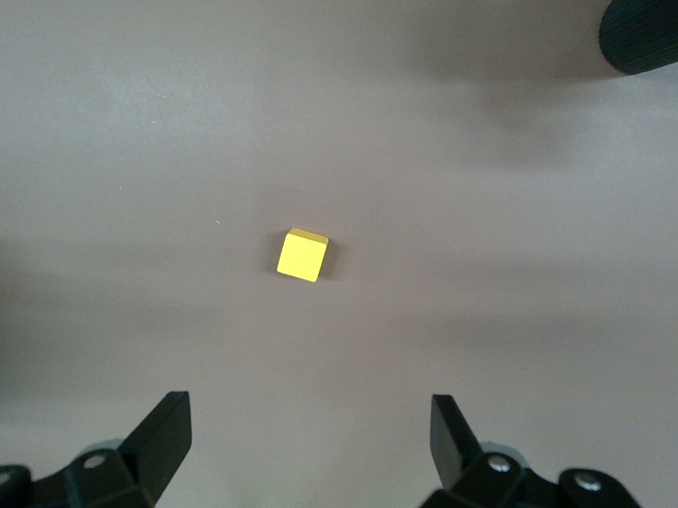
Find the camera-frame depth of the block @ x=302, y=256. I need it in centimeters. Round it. 49 centimeters
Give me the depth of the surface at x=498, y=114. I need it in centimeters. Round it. 50 centimeters
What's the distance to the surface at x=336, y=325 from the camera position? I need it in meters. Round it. 0.56 meters
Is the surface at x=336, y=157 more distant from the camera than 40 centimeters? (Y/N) Y
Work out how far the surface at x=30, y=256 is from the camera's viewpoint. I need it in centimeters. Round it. 55 centimeters
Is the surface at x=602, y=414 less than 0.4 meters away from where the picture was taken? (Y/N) N
